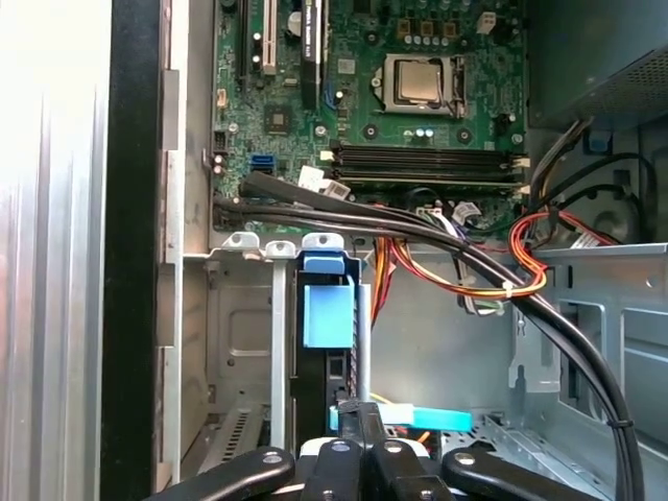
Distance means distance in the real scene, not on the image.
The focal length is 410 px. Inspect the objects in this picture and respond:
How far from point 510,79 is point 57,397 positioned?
1.422 ft

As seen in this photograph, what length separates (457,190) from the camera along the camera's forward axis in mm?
303

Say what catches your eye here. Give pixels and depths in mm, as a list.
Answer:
- disk (321, 346): 172 mm

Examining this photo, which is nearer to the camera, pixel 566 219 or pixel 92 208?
pixel 566 219

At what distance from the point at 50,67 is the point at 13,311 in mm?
193

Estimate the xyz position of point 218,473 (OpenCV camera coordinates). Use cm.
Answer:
(-2.7, 5.2, 9.7)

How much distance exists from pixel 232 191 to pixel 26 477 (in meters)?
0.266

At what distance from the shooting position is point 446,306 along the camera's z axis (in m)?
0.338

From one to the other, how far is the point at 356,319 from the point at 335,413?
4.1 centimetres

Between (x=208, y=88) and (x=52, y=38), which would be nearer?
(x=208, y=88)

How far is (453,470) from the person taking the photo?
3.95 inches

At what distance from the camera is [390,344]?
1.093 feet

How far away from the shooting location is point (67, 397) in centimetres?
31.2

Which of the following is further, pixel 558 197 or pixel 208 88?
pixel 558 197

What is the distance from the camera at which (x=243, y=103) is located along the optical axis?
31.2cm

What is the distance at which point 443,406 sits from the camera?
335 millimetres

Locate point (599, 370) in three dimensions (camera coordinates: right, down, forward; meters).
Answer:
(0.139, 0.060, 0.213)

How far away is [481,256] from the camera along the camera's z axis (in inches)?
10.07
